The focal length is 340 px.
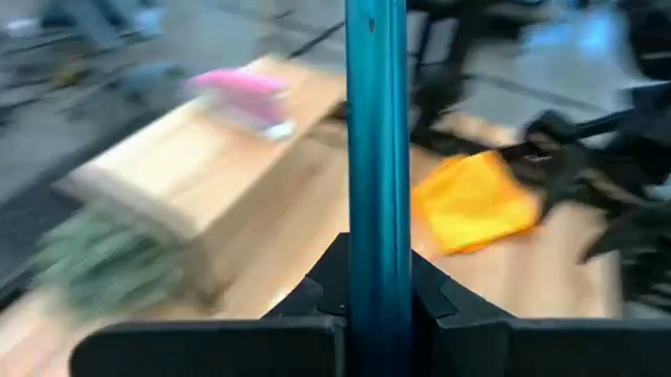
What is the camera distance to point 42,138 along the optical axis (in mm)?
1740

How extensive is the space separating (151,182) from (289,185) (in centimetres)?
25.3

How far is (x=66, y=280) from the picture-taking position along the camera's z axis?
1.153ft

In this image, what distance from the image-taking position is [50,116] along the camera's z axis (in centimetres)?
186.1

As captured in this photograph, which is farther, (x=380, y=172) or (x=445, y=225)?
(x=445, y=225)

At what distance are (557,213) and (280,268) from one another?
496 millimetres

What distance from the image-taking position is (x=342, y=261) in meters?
0.083

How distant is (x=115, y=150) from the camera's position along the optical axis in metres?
0.430

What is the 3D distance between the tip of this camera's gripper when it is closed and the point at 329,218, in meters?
0.462

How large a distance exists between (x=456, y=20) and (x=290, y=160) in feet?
1.216

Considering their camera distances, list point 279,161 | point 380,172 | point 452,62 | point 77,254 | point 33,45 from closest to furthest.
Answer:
point 380,172, point 77,254, point 279,161, point 452,62, point 33,45

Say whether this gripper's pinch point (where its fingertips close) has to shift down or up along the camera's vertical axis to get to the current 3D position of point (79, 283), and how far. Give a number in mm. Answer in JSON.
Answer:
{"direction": "down", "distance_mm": 76}

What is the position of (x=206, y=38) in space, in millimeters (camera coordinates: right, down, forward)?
(-1022, -1189, 2599)

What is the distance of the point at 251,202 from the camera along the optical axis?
1.917 ft

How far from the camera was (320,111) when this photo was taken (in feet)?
1.702

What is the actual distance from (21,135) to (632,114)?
2420mm

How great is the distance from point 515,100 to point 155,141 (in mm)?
2332

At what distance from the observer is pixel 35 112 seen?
188.4cm

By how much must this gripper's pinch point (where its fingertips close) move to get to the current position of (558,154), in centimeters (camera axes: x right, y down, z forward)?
(22.0, -5.9, 24.2)

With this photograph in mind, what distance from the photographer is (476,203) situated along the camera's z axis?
22.78 inches

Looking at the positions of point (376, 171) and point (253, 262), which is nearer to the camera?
point (376, 171)

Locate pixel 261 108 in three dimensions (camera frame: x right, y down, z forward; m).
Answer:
(-0.102, -0.111, 0.449)

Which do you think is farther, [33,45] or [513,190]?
[33,45]

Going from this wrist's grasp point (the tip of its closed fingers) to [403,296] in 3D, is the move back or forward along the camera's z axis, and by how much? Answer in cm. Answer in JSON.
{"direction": "back", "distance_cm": 5.0}

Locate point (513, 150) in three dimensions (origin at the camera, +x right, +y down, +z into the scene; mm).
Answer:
(334, -80, 646)

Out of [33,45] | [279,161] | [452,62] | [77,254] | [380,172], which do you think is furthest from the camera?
[33,45]

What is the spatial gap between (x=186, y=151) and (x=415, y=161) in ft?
1.386
